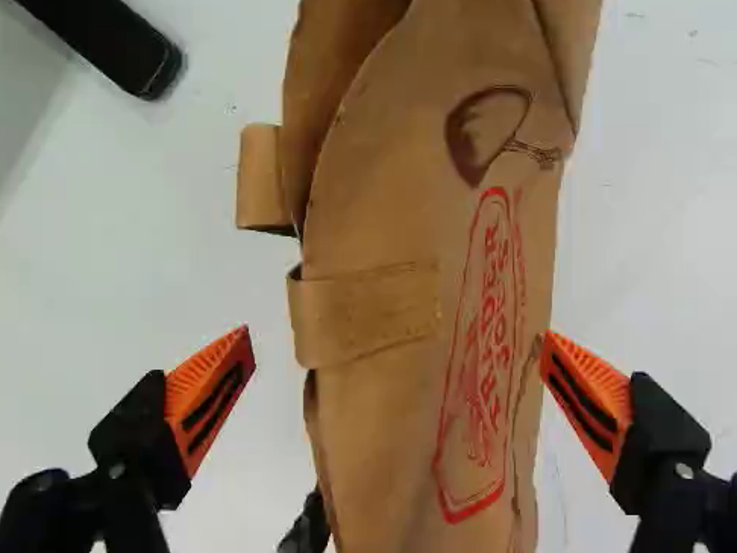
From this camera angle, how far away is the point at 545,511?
1.318 ft

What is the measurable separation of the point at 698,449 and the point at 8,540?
189mm

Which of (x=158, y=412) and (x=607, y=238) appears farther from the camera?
(x=607, y=238)

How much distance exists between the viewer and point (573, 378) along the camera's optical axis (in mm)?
144

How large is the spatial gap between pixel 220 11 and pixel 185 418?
0.416 metres

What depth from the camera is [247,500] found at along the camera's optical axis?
0.453 metres

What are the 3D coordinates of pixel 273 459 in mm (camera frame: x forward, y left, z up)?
(440, 110, -213)

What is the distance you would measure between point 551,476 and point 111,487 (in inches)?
16.87

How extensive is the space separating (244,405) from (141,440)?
341 mm

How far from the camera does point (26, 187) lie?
17.24 inches

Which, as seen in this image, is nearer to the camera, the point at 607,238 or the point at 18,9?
the point at 607,238

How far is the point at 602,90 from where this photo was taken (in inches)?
13.02

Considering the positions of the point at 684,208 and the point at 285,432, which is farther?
the point at 285,432

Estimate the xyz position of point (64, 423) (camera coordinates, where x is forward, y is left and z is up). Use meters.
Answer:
(0.476, 0.374, -0.181)

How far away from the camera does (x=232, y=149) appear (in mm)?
393

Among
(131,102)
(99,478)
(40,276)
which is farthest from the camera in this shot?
(40,276)

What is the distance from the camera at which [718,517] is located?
3.76 inches

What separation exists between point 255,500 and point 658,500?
464mm

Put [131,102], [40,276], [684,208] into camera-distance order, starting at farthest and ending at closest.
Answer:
1. [40,276]
2. [131,102]
3. [684,208]

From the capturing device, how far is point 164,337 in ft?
1.436

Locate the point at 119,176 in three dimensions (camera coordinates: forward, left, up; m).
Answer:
(0.418, 0.276, 0.112)

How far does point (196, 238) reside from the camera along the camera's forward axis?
414mm

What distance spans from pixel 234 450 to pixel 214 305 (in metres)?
0.174
